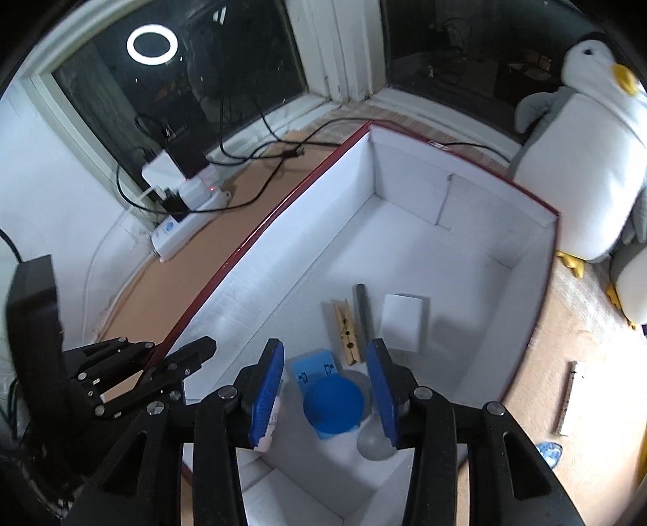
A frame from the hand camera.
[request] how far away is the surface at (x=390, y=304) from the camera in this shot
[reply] The depth is 20.7 cm.
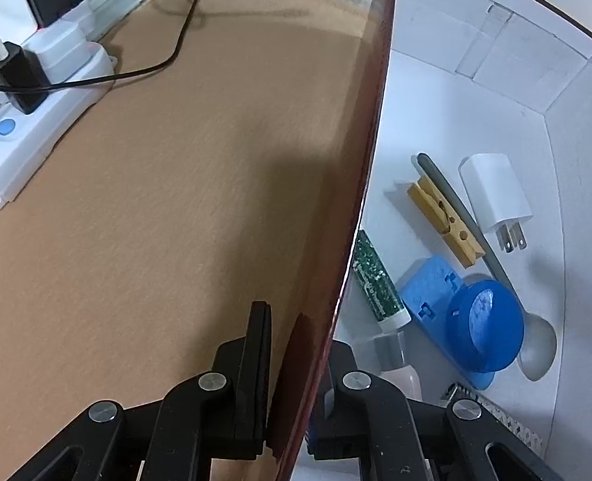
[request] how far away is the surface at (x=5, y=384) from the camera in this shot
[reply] The depth is 13.6 cm.
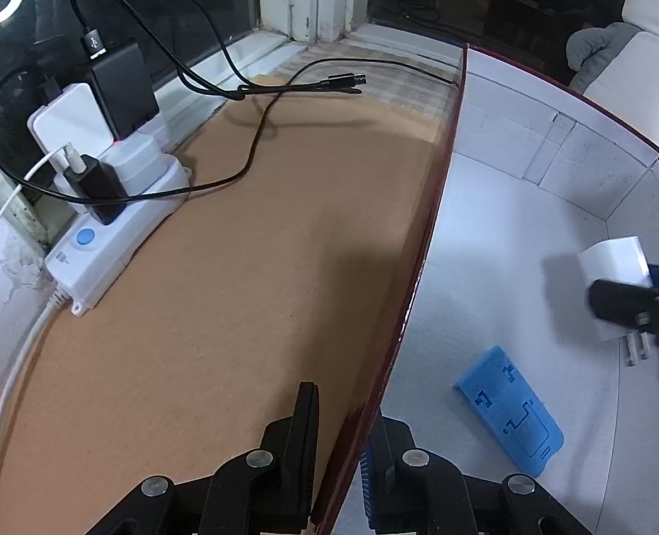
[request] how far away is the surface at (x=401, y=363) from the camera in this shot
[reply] The depth is 17.8 cm.
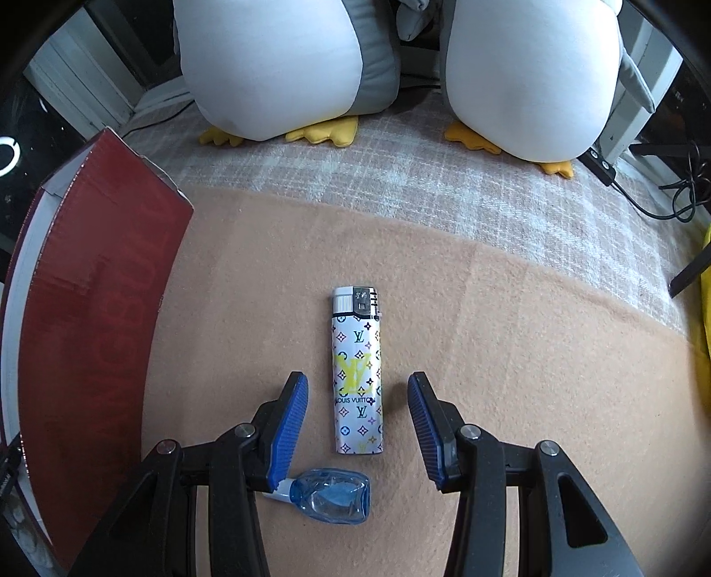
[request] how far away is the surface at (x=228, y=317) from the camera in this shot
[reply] The depth is 15.1 cm.
